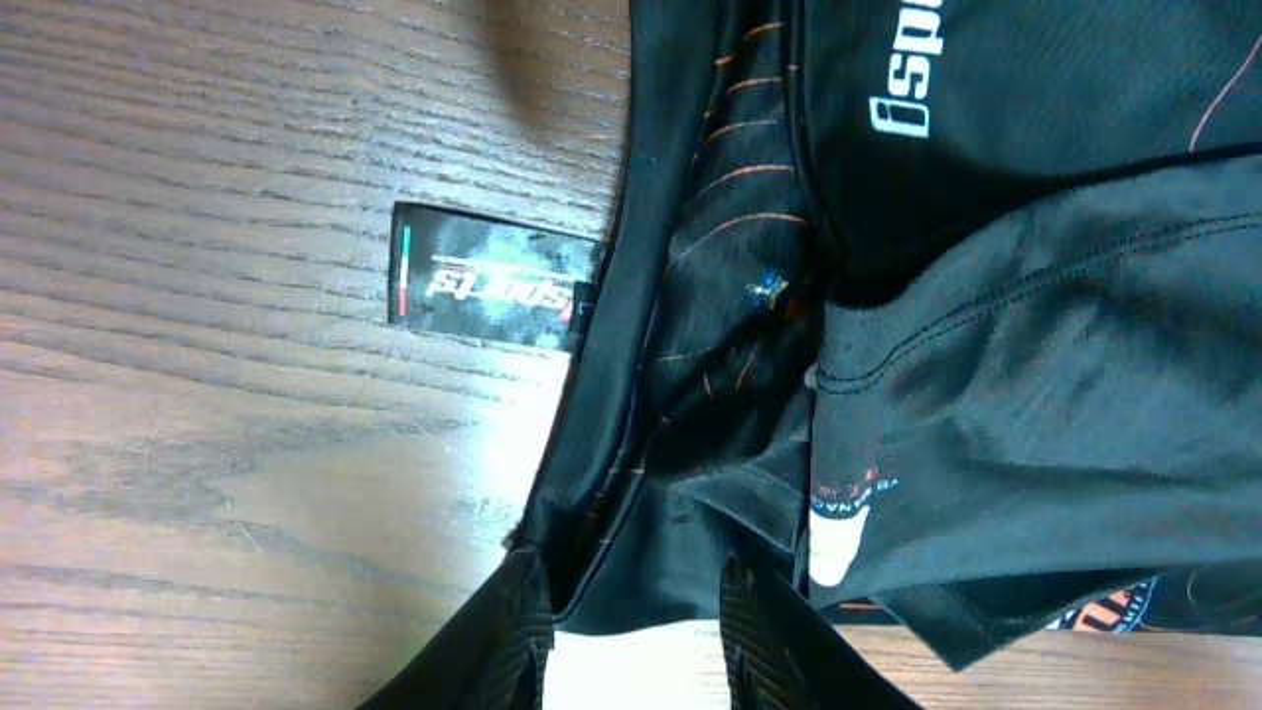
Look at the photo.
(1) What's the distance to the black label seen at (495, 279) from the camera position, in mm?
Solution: 148
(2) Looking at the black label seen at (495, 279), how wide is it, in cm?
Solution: 4.3
